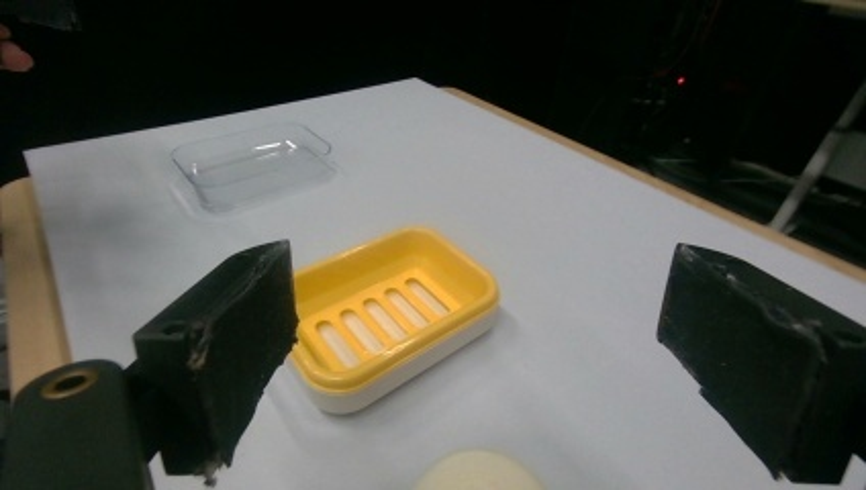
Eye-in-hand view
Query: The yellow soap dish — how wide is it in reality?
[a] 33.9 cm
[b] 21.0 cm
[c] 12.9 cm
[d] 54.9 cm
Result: c
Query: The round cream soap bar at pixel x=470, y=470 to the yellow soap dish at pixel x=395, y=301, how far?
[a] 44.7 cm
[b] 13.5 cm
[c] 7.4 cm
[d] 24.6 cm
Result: b
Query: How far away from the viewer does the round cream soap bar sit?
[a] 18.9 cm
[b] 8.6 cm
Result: a
